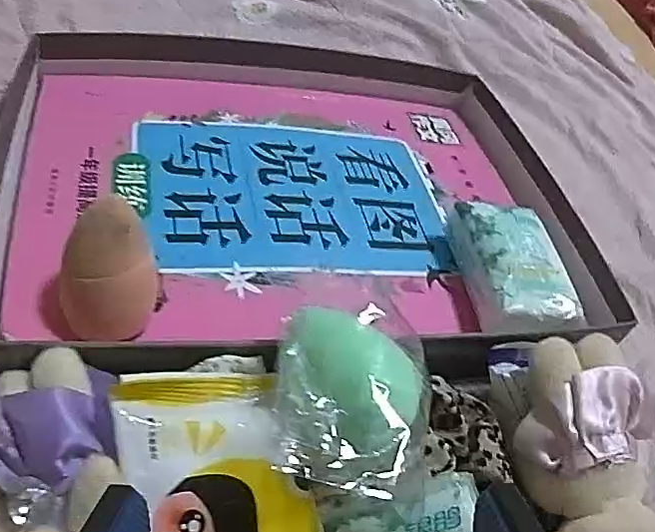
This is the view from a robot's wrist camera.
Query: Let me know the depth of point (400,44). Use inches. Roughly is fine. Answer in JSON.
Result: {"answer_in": 18}
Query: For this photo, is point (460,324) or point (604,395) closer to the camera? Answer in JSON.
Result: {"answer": "point (604,395)"}
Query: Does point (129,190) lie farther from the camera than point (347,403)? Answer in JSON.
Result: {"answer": true}
